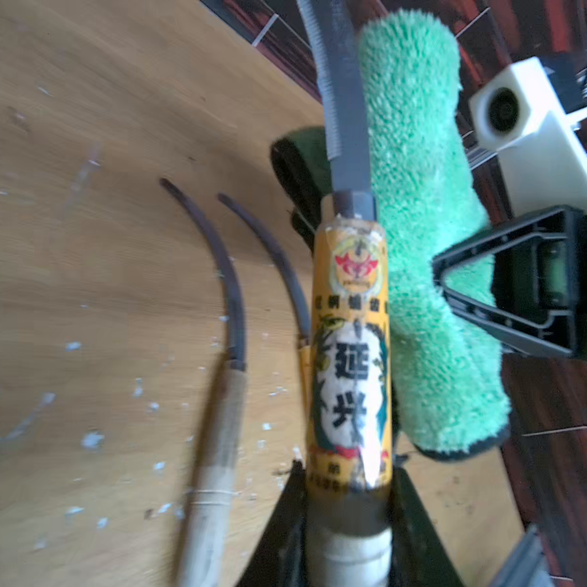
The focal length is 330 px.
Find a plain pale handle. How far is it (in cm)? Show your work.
Location: (209, 508)
Opposite edges: (196, 476), (233, 482)
Size in the image = √((233 - 196)² + (482 - 476)²) = 37 px
Real size ≈ 2.4 cm
Distance from the camera = focal length · real size / size in the image = 330 · 2.4 / 37 = 21.4 cm
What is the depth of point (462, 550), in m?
0.42
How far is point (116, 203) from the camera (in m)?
0.24
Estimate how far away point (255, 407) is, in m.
0.27
